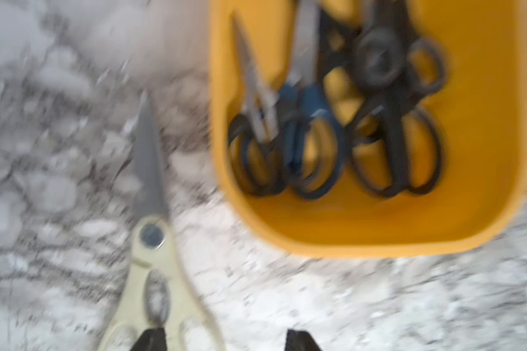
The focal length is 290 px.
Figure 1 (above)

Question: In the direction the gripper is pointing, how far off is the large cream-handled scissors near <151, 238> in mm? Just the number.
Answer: 85

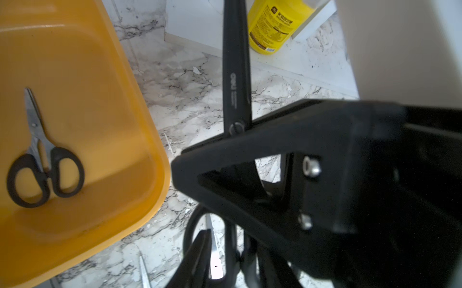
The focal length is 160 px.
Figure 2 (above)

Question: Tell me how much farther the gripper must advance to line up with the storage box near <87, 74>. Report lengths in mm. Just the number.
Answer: 152

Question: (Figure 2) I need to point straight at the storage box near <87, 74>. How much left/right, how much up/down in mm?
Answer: 178 left and 72 up

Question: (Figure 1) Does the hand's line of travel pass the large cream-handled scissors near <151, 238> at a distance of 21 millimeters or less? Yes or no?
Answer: No

